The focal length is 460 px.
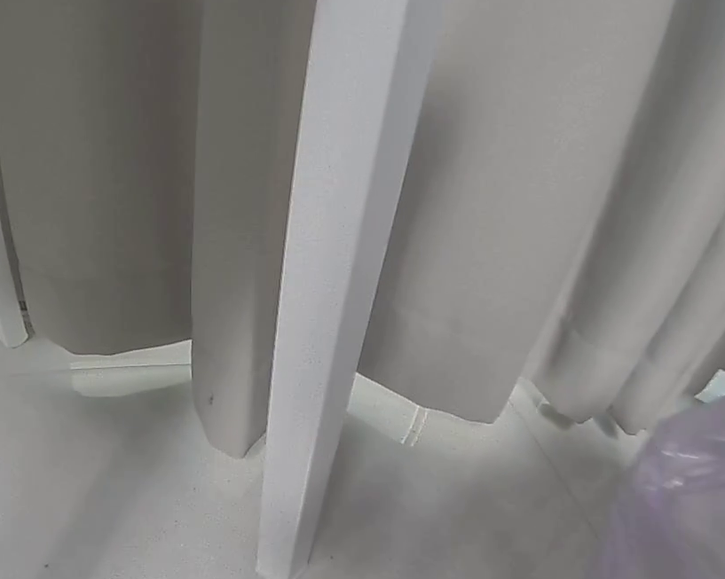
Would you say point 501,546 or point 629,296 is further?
point 629,296

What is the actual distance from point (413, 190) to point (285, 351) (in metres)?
0.220

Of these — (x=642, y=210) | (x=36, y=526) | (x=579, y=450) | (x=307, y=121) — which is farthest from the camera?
(x=579, y=450)

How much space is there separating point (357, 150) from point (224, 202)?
0.136m

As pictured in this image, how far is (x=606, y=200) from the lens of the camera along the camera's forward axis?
39.7cm

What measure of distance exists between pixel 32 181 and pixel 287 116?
224mm

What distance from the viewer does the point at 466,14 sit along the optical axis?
29.8 centimetres

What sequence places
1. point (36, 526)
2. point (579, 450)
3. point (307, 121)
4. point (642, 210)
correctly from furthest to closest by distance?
point (579, 450) > point (642, 210) > point (36, 526) > point (307, 121)

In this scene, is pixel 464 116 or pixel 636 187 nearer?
pixel 464 116

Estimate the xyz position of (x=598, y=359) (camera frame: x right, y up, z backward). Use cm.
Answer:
(22.4, -5.6, -41.3)

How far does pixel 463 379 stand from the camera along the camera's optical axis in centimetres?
39.1

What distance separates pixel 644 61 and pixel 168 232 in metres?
0.351

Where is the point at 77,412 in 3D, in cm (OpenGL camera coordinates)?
(-24.9, -9.6, -34.8)

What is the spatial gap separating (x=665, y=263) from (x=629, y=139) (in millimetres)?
107

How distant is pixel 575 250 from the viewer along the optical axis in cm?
33.0

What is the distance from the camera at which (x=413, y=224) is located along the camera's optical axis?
0.362 meters

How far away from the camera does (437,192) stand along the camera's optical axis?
0.346 metres

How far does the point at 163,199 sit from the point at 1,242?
0.177 metres

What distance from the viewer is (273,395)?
0.592ft

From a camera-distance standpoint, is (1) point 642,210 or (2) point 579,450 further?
(2) point 579,450

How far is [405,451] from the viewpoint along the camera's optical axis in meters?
0.390

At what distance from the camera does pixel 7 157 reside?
0.307 m

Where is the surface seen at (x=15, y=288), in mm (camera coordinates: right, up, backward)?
(-334, 21, -385)
